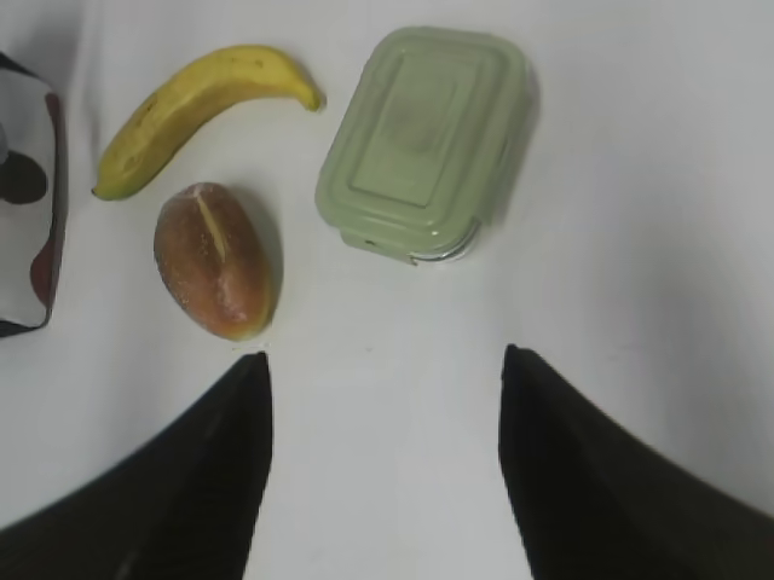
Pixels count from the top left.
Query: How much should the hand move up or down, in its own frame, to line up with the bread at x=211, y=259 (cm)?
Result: down: 7.5 centimetres
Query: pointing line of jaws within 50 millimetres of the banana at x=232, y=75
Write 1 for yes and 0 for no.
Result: 0
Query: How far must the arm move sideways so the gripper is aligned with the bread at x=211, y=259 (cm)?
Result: left: 10.3 centimetres
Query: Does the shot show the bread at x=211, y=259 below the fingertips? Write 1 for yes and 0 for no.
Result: 0
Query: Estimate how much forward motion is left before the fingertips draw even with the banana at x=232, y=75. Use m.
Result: 0.371 metres
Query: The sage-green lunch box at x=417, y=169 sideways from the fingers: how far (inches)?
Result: right: 0.9 inches
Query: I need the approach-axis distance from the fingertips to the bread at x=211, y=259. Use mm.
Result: 241 millimetres
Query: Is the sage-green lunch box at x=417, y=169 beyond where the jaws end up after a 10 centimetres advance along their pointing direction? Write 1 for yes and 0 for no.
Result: 1
